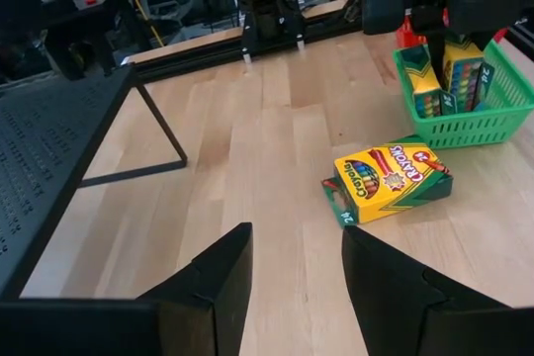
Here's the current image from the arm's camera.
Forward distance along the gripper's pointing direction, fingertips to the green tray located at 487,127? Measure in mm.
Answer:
246 mm.
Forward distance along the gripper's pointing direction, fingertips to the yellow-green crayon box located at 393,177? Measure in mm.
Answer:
212 mm.
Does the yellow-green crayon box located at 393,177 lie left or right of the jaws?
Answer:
Right.
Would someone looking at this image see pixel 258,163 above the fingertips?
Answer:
Yes.
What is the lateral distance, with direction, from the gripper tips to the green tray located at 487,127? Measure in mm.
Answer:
Right: 229 mm.
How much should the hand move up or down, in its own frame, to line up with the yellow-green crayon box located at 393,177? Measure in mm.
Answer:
Down: 53 mm.
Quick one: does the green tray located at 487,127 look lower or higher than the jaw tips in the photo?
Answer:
Higher.
